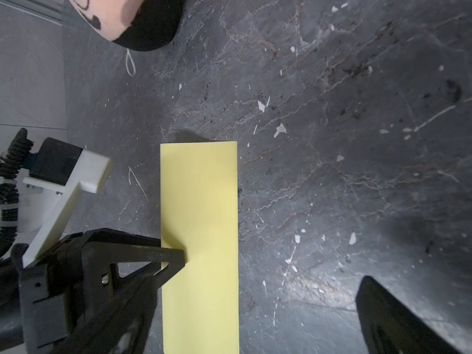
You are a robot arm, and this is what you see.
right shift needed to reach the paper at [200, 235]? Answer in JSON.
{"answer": false}
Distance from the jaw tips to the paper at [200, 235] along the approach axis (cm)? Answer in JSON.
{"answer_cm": 9.4}
